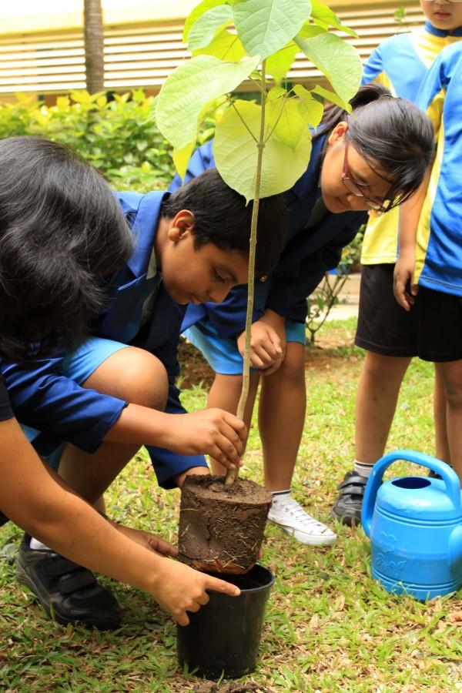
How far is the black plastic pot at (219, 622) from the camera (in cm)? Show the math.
Opposite edges: (225, 575), (225, 679)
Actual size ≈ 23.3 cm
Apparent size = 679 - 575 = 104 px
Focal length ≈ 810 px
Depth = focal length · actual size / apparent size = 810 · 23.3 / 104 = 181.5 cm
